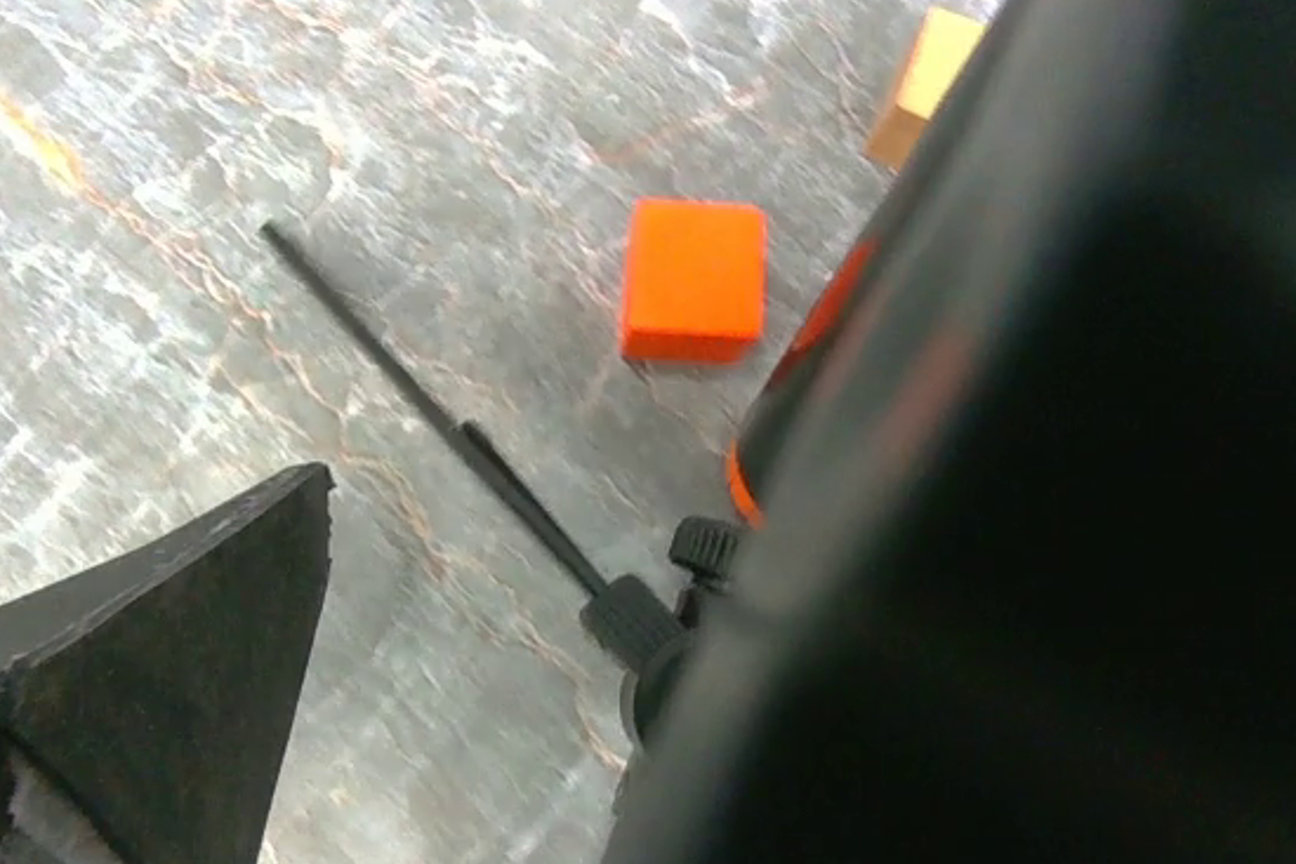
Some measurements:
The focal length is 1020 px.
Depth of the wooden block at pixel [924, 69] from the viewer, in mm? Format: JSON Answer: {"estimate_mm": 200}
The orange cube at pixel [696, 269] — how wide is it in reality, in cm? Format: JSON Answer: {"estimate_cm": 2.6}
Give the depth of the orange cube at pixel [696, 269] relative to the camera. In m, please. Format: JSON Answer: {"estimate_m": 0.189}
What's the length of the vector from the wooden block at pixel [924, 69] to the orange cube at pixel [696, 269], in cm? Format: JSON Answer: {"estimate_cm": 6.2}
